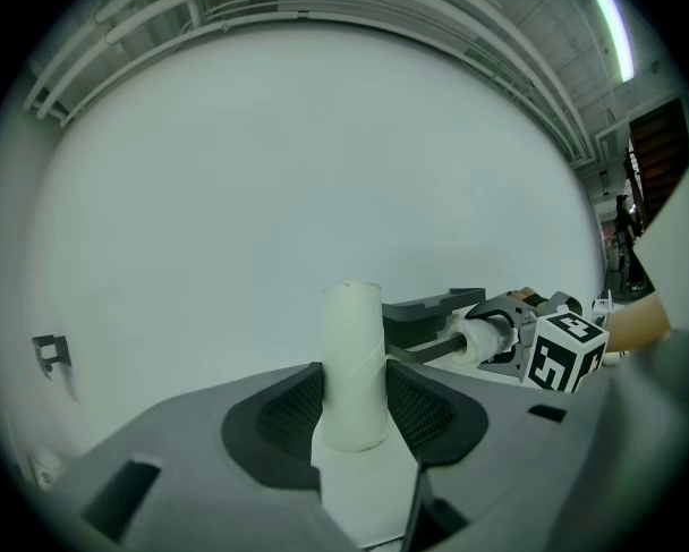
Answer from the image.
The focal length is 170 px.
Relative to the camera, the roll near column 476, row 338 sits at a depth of 20 cm.
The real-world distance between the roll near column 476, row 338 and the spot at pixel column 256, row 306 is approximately 33 cm.
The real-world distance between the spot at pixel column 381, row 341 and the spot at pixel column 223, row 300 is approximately 26 cm.
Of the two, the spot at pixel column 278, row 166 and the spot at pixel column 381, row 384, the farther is the spot at pixel column 278, row 166.
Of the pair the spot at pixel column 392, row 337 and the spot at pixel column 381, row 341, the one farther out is the spot at pixel column 392, row 337.
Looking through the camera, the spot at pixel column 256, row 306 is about 26 cm away.
